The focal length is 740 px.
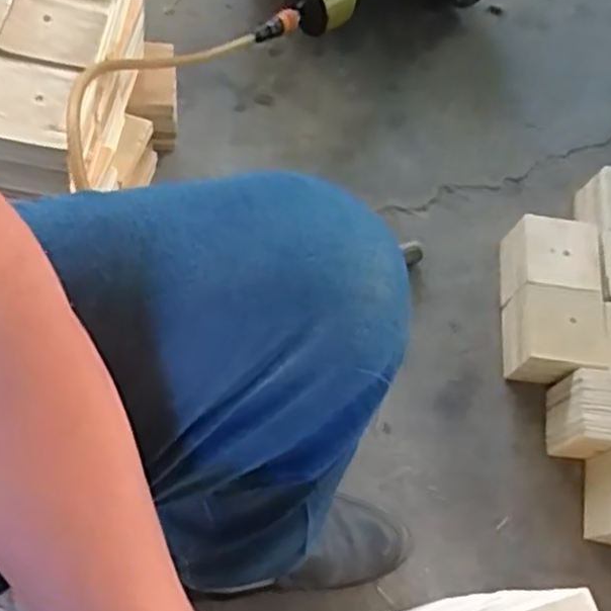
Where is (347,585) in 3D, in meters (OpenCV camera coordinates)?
(0.045, 0.300, 0.788)

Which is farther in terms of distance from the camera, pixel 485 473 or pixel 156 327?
pixel 485 473

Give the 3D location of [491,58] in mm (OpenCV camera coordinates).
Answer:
(278, -371, 1165)

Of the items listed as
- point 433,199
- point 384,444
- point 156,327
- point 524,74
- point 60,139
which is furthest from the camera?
point 524,74

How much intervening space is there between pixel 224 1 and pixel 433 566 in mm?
870

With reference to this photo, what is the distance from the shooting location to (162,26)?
110.5cm

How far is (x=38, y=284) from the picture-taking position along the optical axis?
298 mm

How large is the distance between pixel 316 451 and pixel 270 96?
720 millimetres

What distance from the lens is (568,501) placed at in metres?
0.876

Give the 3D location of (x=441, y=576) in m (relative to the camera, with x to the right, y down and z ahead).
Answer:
(0.148, 0.294, 0.804)

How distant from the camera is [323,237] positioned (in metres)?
0.357

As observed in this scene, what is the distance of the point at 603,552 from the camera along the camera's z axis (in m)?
0.843

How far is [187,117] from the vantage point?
3.444ft

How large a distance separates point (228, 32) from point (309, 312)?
0.825 m

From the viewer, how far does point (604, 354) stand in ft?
2.843

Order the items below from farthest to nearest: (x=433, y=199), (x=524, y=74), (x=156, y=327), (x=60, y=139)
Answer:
1. (x=524, y=74)
2. (x=433, y=199)
3. (x=60, y=139)
4. (x=156, y=327)

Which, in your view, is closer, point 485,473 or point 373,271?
point 373,271

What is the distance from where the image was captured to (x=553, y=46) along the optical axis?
4.113 feet

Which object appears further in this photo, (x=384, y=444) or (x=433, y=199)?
(x=433, y=199)

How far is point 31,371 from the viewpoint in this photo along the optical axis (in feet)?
0.964

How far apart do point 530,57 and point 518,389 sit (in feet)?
1.853

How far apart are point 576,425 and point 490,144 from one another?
0.433 meters

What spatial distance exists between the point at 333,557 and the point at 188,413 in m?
0.442
